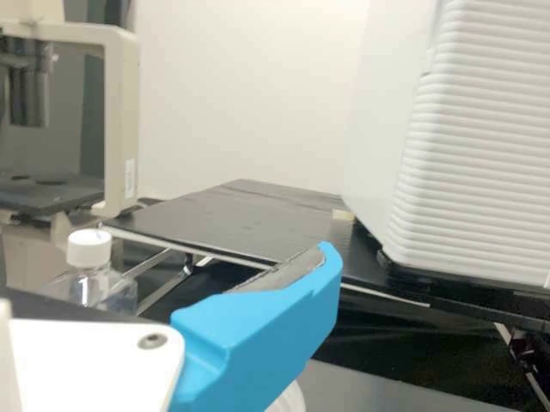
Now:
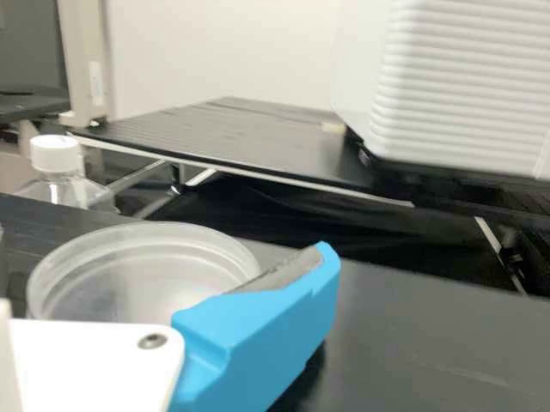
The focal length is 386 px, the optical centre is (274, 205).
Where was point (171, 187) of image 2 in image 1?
[184, 268]
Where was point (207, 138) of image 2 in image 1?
[227, 229]
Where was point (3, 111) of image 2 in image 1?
[42, 204]
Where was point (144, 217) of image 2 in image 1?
[155, 302]
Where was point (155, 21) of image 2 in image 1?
[177, 109]
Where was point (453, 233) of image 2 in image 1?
[465, 324]
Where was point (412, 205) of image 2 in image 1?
[427, 305]
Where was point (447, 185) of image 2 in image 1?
[461, 287]
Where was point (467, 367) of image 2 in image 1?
out of view
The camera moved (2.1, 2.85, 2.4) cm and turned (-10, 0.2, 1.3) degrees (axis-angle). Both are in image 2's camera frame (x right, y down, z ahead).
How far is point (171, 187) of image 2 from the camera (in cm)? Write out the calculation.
Same point in image 1: (184, 268)
Lens distortion: small
Corrected for the turn = (184, 268) rotated by (10, -0.2, -1.3) degrees = (184, 202)
Parallax in y = 202 − 187 = 15 px
Pixels from centre = 202 − 205 = -3 px
Depth = (focal length × move down − pixels from centre × move ahead) ÷ parallax = (386 × 2.85 − (-3) × 2.4) ÷ 15 = (1100.1 − (-7.2)) ÷ 15 = 1107.3 ÷ 15 = 73.8 cm
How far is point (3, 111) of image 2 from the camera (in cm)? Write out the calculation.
Same point in image 1: (42, 204)
Lens distortion: small
Corrected for the turn = (42, 204) rotated by (10, -0.2, -1.3) degrees = (36, 141)
Parallax in x = 36 − 3 = 33 px
Pixels from centre = 36 − 274 = -238 px
Depth = (focal length × move right − pixels from centre × move ahead) ÷ parallax = (386 × 2.1 − (-238) × 2.4) ÷ 33 = (810.6 − (-571.2)) ÷ 33 = 1381.8 ÷ 33 = 41.9 cm
